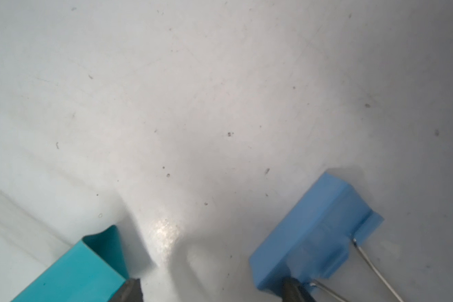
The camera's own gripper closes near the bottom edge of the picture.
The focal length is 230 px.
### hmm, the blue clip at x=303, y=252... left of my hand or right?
right

